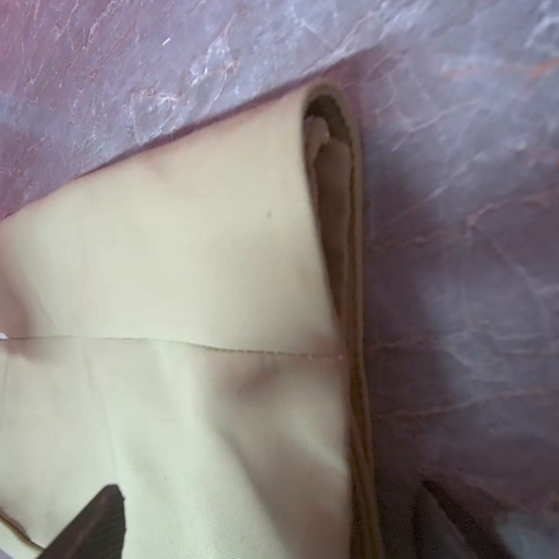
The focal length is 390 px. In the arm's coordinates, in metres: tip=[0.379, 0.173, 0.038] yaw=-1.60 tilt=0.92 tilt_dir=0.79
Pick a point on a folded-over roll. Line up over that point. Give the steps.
Folded-over roll: at (168, 287)
Going straight down, the gripper lands at: (331, 481)
Error right in the picture ≈ -0.052 m
Error up in the picture ≈ 0.056 m
Picture right, in the arm's axes = (cos(yaw), sin(yaw)) = (cos(-1.60), sin(-1.60)) = (-0.029, -1.000)
Picture up, in the arm's axes = (-sin(yaw), cos(yaw)) = (1.000, -0.029)
Move = error right × picture right + error up × picture up = -0.052 × (-0.029, -1.000) + 0.056 × (1.000, -0.029) = (0.058, 0.050) m
New position = tip + move = (0.379, 0.173) + (0.058, 0.050) = (0.437, 0.223) m
Length of the move = √(0.058² + 0.050²) = 0.077 m
Lined up already (within 0.02 m)? 0.077 ≥ 0.02, so no
